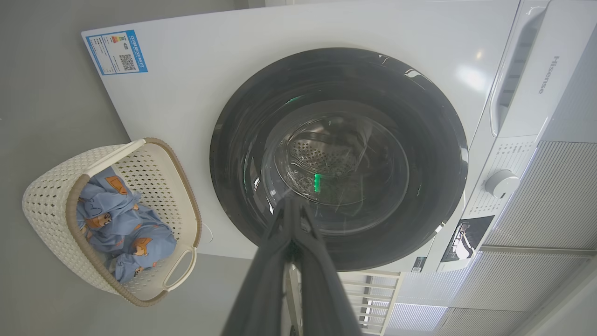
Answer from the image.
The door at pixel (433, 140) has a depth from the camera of 363 millimeters.
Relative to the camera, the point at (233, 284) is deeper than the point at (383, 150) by 620 millimeters.
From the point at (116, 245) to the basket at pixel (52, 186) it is 144 millimeters.
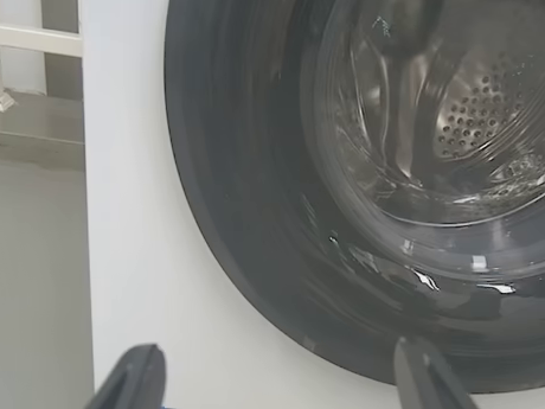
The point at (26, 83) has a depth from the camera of 1205 millimeters.
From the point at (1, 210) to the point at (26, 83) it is 306 millimeters.
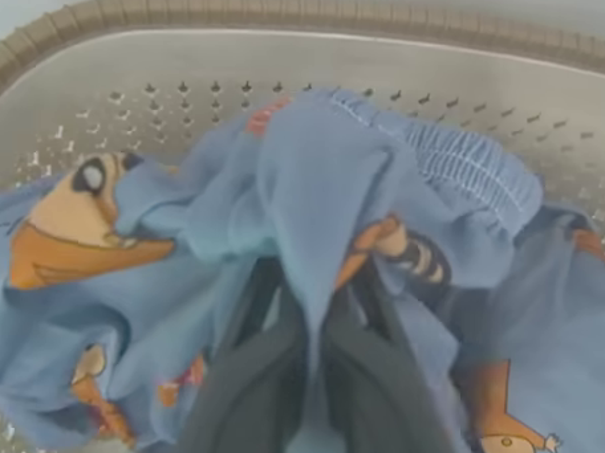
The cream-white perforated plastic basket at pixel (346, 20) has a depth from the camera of 217 millimeters.
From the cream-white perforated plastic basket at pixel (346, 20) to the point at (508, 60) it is 65 millimeters.
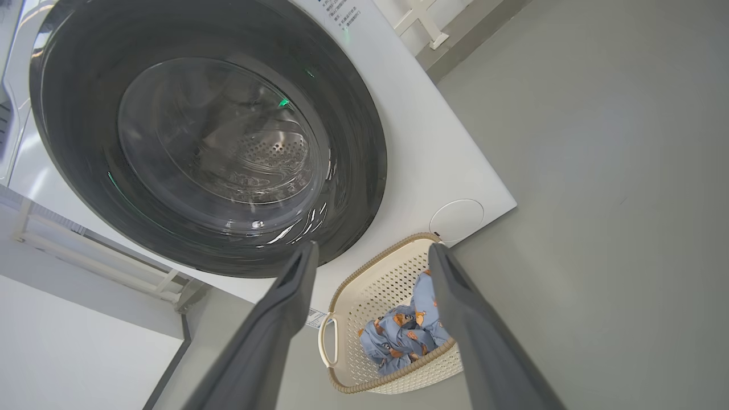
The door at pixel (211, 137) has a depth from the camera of 442 millimeters.
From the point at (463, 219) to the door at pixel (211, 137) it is 463 millimeters.
